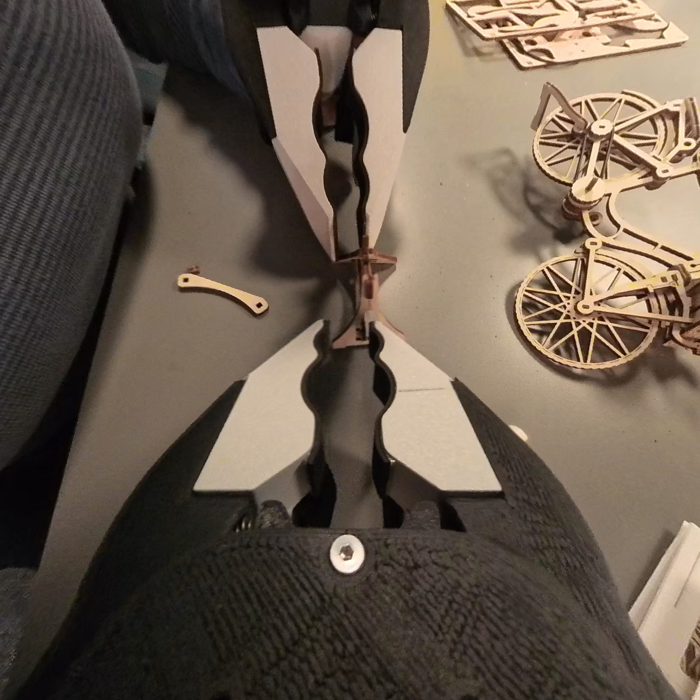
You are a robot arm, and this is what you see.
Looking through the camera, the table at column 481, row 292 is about 174 millimetres away.
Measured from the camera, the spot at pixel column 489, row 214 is 195 millimetres away.
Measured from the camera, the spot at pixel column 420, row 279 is 177 millimetres away.
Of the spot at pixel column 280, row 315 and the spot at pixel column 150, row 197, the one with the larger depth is the spot at pixel column 150, row 197.
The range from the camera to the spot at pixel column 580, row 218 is 172 millimetres.
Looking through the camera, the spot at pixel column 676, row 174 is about 161 millimetres away.
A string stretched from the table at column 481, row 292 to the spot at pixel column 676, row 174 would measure 118 millimetres.
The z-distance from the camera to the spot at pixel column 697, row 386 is 154 millimetres.
